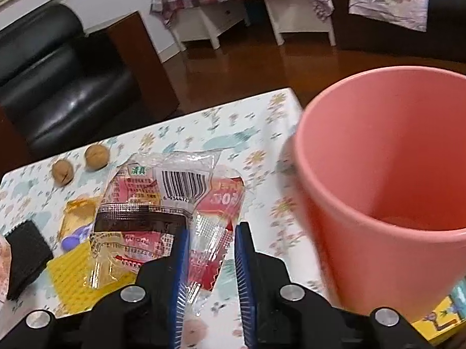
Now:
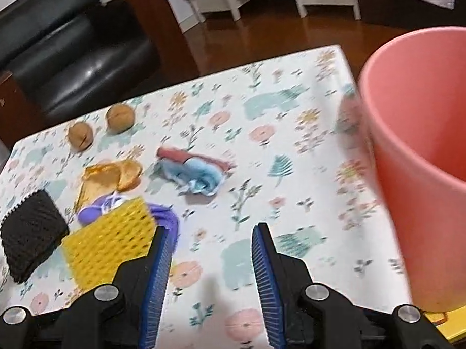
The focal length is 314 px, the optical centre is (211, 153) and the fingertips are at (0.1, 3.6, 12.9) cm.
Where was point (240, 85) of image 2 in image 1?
[200, 128]
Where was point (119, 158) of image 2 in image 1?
[96, 193]
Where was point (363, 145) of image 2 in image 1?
[297, 184]
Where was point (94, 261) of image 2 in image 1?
[73, 281]
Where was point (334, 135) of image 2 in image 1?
[274, 175]
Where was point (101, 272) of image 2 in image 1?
[79, 290]
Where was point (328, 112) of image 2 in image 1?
[271, 154]
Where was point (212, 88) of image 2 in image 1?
[177, 131]
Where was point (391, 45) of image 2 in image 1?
[330, 90]
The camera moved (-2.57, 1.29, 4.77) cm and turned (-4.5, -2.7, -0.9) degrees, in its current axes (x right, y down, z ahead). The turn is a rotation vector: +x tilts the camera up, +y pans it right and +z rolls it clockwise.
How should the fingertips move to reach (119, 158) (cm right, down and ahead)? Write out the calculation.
Same point in image 1: (96, 193)
Lens distortion: small
With the camera's turn undone = (96, 193) rotated by (4.5, 2.7, 0.9) degrees = (113, 166)
Parallax in y = 166 - 158 = 8 px, too small to triangulate
Estimated depth ≈ 33.5 cm
Right of the camera ≈ -10.1 cm
Down from the camera ≈ 0.5 cm
From the fingertips = (right, down, depth) - fingertips = (-10.1, 0.5, 33.5) - (0.1, 3.6, 12.9) = (-10.2, -3.1, 20.6) cm
Between the fingers? no
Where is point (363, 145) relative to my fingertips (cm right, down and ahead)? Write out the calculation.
Same point in image 1: (297, 184)
Lens distortion: too large to triangulate
Estimated depth ≈ 21.2 cm
Right of the camera ≈ 11.2 cm
Down from the camera ≈ -0.6 cm
From the fingertips = (right, down, depth) - fingertips = (11.2, -0.6, 21.2) - (0.1, 3.6, 12.9) = (11.1, -4.2, 8.3) cm
Between the fingers? no
